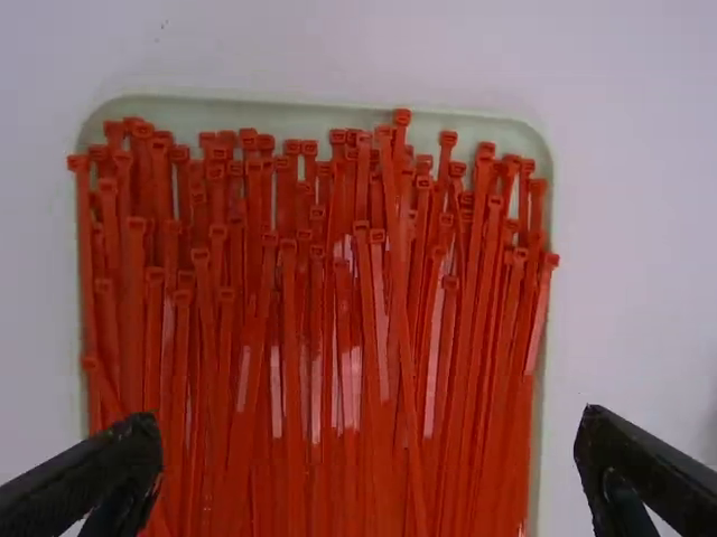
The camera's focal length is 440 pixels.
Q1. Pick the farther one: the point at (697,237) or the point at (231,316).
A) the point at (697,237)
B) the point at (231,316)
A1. A)

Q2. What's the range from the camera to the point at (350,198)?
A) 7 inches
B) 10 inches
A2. B)

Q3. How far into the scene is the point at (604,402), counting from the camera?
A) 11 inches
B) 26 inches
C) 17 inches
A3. A)

